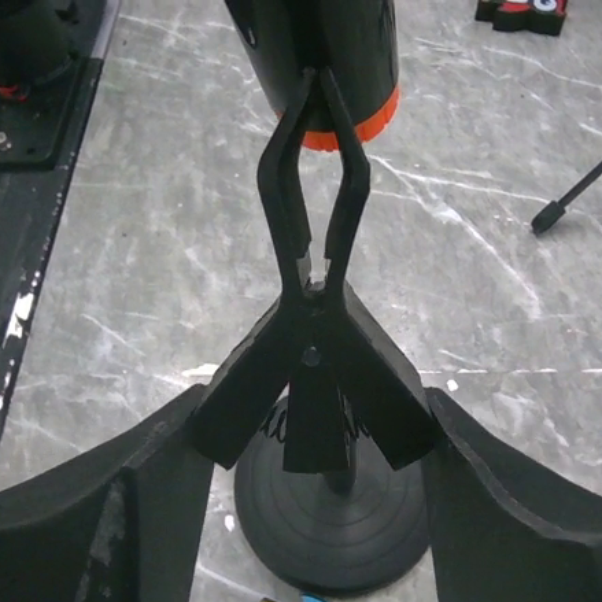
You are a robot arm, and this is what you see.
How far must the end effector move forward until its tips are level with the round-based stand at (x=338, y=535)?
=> 2.9 cm
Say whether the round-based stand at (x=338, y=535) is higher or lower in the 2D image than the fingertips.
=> lower
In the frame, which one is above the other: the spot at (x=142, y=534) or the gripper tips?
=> the gripper tips
